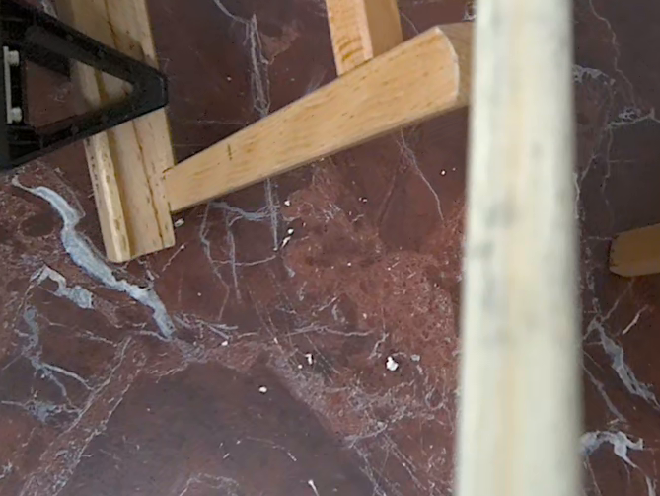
1. The point at 206,179 vs the point at 86,406: is the first one nearer the camera?
A: No
B: Yes
B
2. If you measured straight from the point at 86,406 to the point at 183,427 with a ruler, what would you get?
A: 2.0 inches
B: 4.2 inches
A
3. Please estimate how far the point at 206,179 lies from the point at 540,471.
A: 35.2 inches
B: 19.5 inches
C: 10.8 inches
C
4. Please determine how far apart the point at 317,96 and the point at 41,402 are.
A: 4.3 inches
B: 8.9 inches
B
5. In this picture, how far from the camera is the point at 41,402?
A: 72.9 inches
B: 33.6 inches
C: 15.5 inches
D: 7.1 inches
C
